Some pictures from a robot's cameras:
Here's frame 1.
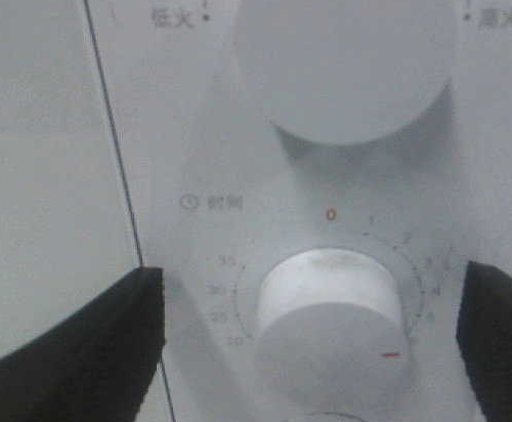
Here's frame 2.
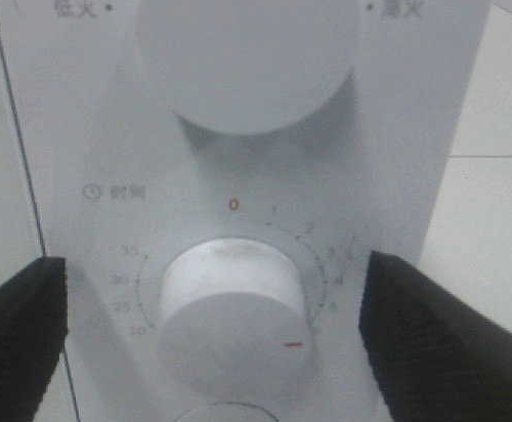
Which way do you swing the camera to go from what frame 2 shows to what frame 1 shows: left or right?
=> left
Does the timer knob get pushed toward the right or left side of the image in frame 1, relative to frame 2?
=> right
